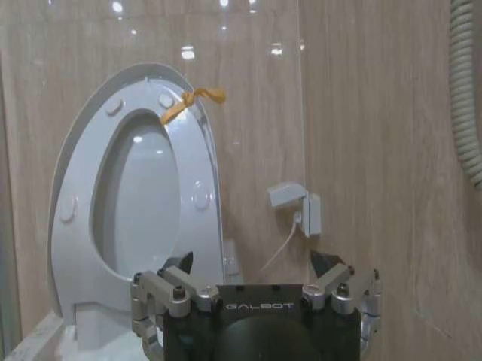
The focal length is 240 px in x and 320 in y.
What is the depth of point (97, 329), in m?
0.549
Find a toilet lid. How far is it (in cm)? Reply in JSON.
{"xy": [134, 178], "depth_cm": 60.0}
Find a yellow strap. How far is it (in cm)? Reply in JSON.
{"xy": [178, 108], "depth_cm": 57.5}
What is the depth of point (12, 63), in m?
0.839
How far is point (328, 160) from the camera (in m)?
0.698
